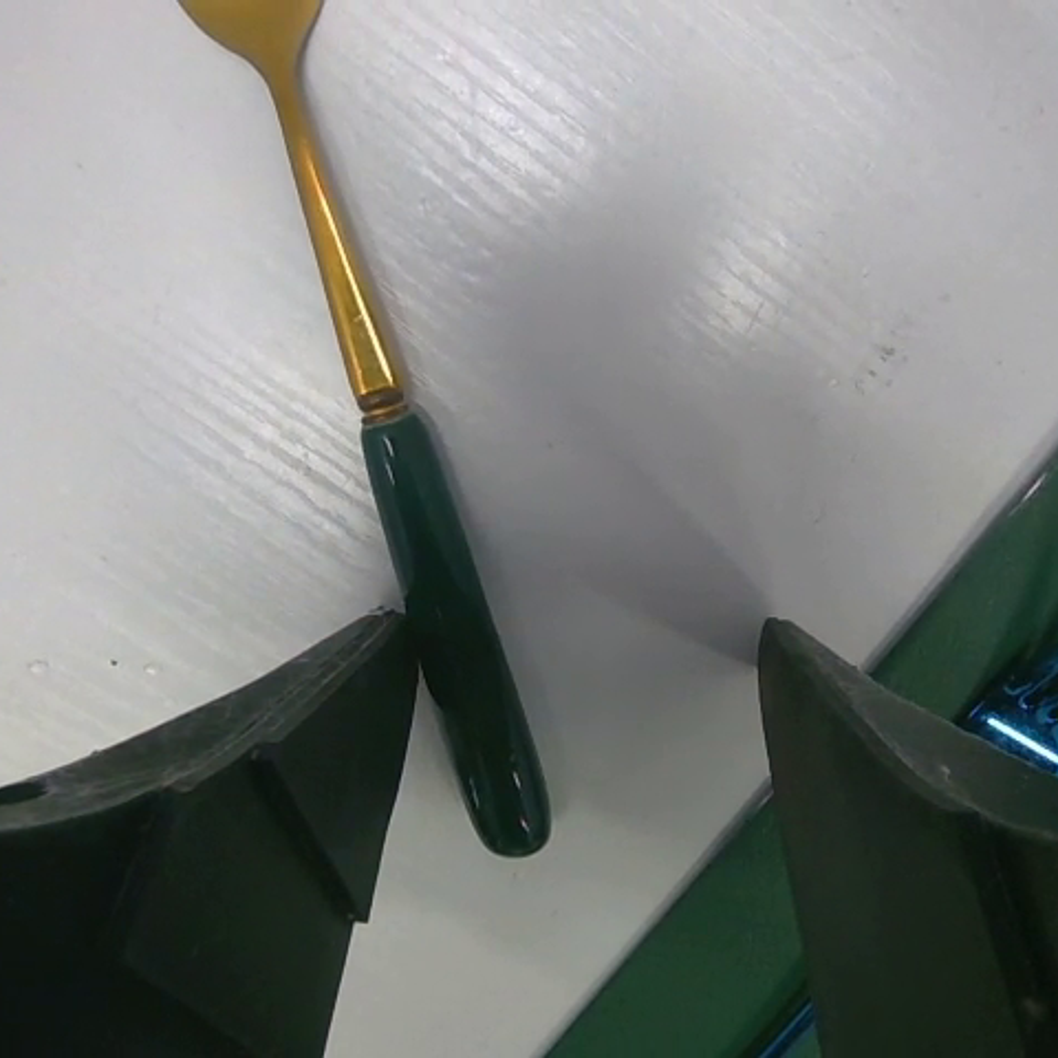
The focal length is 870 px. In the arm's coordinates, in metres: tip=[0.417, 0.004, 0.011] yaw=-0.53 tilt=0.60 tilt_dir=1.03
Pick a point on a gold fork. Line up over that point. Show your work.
Gold fork: pixel (497, 728)
Where the gripper would land: (584, 629)
Gap right in the picture: about -0.015 m
Gap up in the picture: about -0.016 m
Picture right, in the arm's axes = (cos(yaw), sin(yaw)) = (cos(-0.53), sin(-0.53)) = (0.863, -0.506)
Picture up, in the arm's axes = (-sin(yaw), cos(yaw)) = (0.506, 0.863)
Move = gap right * picture right + gap up * picture up = -0.015 * (0.863, -0.506) + (-0.016) * (0.506, 0.863) = (-0.021, -0.006) m
New position = tip + move = (0.417, 0.004) + (-0.021, -0.006) = (0.396, -0.002) m
Distance to move = sqrt((-0.021)^2 + (-0.006)^2) = 0.022 m
Already lined up (within 0.02 m)? 0.022 >= 0.02, so no
